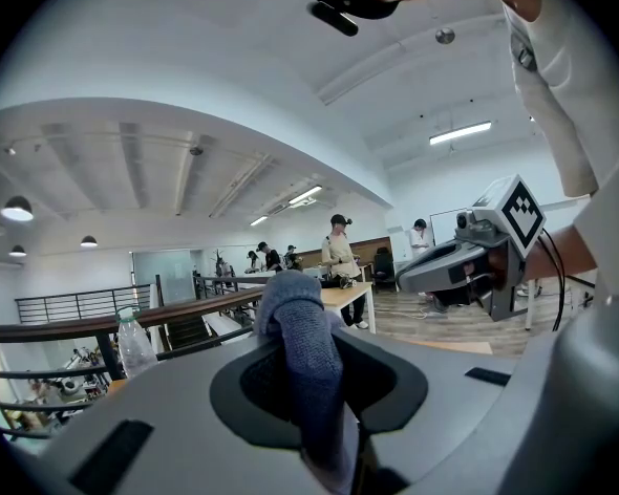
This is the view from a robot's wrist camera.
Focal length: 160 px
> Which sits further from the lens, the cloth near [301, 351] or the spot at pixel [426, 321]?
the spot at pixel [426, 321]
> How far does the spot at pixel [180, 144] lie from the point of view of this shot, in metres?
1.849 metres
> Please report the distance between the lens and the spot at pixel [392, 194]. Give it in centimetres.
378.3 centimetres
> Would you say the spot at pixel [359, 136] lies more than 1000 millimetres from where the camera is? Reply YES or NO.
YES
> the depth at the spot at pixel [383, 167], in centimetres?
358.9 centimetres
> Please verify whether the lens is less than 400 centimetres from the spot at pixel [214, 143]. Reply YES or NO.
YES
